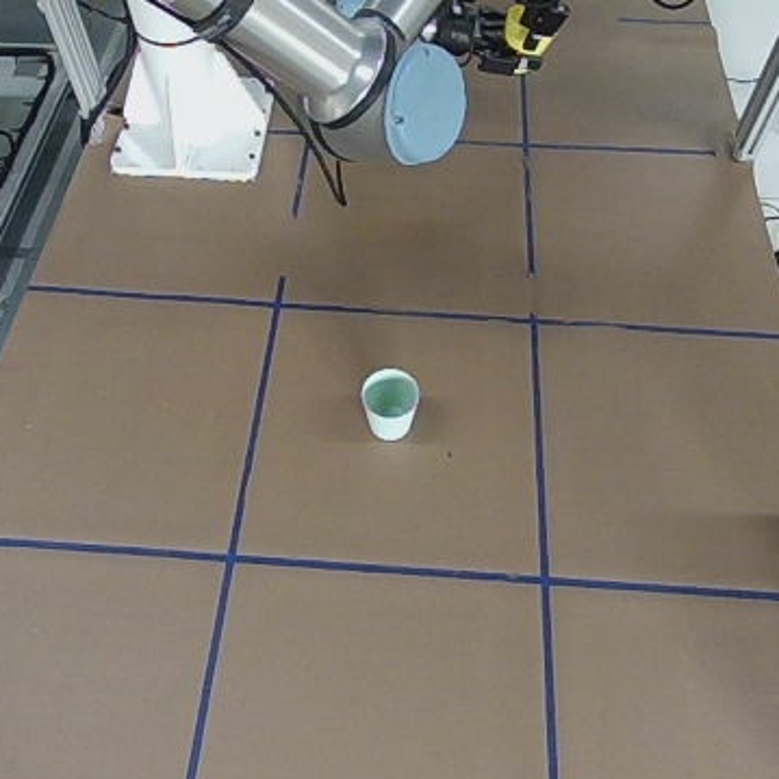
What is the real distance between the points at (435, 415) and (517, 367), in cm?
14.9
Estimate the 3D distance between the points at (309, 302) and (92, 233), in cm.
39.7
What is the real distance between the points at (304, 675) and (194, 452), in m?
0.34
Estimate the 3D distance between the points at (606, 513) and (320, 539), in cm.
37.8
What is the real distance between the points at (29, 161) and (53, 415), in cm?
164.7
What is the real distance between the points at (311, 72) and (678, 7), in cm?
128.3
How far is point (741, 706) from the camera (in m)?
0.92
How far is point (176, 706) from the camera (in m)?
0.93
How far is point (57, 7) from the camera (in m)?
1.27
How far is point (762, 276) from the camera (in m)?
1.29
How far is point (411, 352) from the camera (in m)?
1.20
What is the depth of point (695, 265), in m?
1.30
